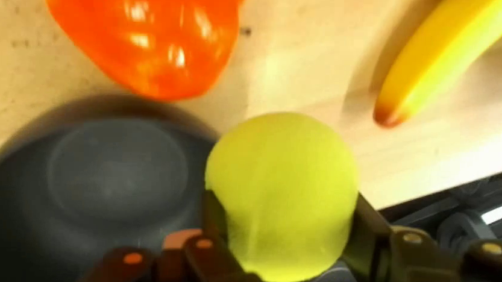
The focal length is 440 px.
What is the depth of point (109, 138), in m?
0.28
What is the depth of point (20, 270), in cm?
28.7
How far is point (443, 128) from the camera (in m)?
0.32
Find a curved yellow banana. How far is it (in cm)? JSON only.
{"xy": [476, 14], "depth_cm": 23.5}
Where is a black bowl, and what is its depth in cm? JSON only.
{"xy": [88, 187], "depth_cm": 29.5}
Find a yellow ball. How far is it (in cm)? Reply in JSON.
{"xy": [281, 173], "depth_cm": 14.7}
